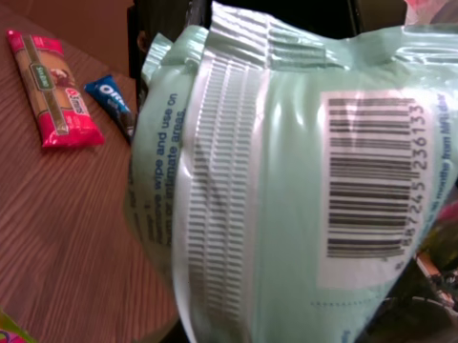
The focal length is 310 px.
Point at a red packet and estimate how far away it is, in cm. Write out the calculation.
Location: (68, 128)
Edge pixels: (29, 95), (74, 81)
Apparent span = √((74 − 29)² + (95 − 81)²) = 47 px
Actual span ≈ 7.6 cm
Depth = focal length × actual span ÷ apparent span = 310 × 7.6 ÷ 47 = 50.1 cm
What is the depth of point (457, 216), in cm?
138.6
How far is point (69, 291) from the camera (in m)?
0.356
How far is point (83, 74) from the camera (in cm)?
67.6
